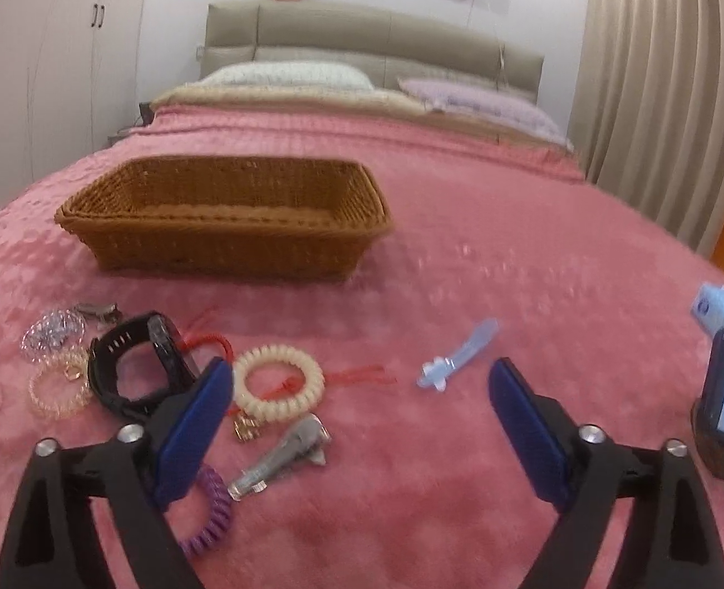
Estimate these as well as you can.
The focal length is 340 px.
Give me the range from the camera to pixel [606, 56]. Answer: 1336 millimetres.
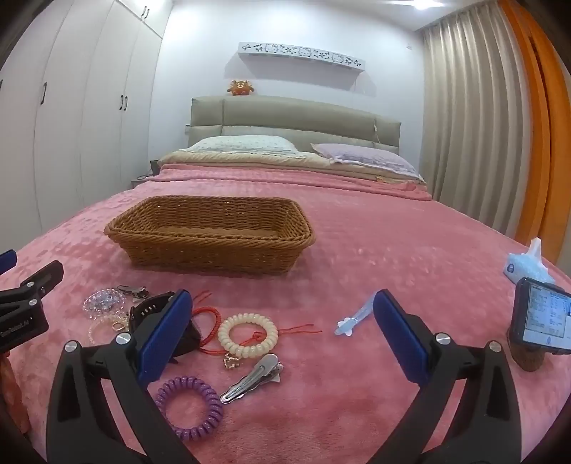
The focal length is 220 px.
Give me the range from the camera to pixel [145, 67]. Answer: 1253 millimetres.
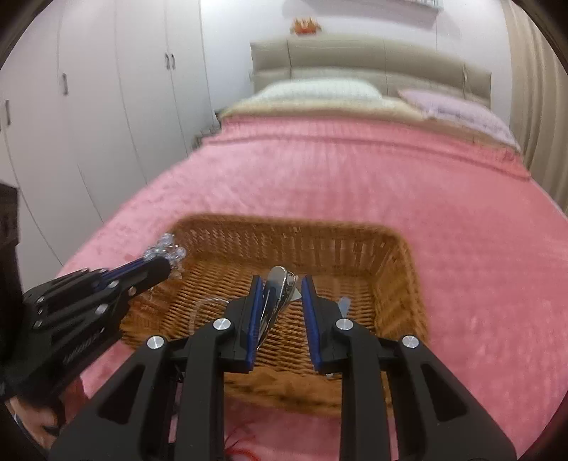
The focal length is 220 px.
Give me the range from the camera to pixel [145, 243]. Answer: 339 millimetres.
